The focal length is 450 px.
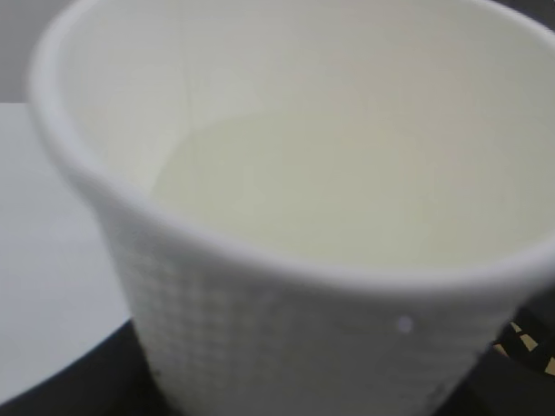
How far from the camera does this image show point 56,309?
1.131 ft

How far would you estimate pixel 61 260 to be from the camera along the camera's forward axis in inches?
15.16

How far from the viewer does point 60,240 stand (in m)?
0.40

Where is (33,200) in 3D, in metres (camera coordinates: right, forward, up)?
(-0.239, 0.443, 0.008)

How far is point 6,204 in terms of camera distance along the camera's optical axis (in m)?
0.43

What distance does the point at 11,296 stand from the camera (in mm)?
346

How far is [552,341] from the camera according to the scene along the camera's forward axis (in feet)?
1.15

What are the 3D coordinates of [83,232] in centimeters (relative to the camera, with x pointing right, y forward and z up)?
(-17.9, 41.7, -2.3)

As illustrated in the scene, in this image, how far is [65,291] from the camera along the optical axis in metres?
0.36

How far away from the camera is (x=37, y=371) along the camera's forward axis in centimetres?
30.4

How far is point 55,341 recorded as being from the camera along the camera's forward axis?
32.4 centimetres

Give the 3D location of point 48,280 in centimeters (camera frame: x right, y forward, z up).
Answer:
(-18.3, 36.5, -5.8)
